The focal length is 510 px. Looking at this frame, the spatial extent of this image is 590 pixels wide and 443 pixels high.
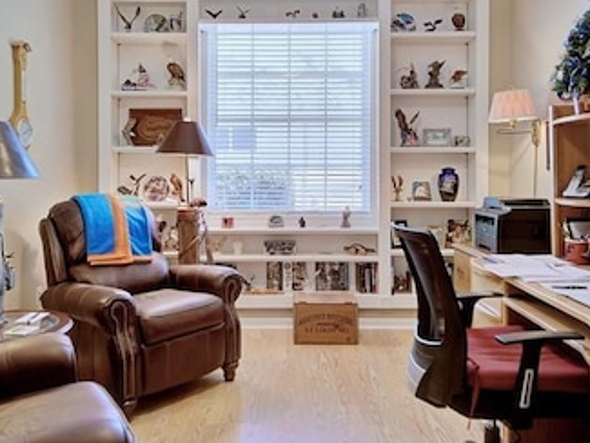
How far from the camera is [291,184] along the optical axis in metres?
4.05

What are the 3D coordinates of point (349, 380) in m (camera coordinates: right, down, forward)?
(0.31, 0.91, 3.10)

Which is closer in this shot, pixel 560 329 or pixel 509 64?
pixel 560 329

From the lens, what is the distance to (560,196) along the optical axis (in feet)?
8.45

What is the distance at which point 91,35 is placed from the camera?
3810 mm

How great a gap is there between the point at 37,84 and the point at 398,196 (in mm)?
2715

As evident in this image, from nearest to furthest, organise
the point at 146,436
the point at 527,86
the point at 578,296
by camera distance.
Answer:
the point at 578,296
the point at 146,436
the point at 527,86

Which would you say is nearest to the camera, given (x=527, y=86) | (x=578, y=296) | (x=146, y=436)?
(x=578, y=296)

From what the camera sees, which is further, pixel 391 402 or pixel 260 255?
pixel 260 255

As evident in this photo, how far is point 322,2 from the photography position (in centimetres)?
386

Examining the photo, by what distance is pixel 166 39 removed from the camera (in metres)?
3.83

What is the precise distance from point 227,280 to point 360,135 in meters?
1.66

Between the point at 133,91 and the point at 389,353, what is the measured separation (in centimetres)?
268

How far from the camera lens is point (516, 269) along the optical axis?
7.51ft

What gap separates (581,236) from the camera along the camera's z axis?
2.49 metres

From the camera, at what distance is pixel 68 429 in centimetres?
125

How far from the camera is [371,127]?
3.95 metres

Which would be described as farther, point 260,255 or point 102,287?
point 260,255

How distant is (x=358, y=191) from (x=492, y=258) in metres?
1.65

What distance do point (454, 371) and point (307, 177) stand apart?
8.27 feet

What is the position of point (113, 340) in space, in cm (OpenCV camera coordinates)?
(-89, 57, 254)

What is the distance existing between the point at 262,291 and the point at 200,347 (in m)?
1.26

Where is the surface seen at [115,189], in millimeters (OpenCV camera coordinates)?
(-1403, -257, 3947)
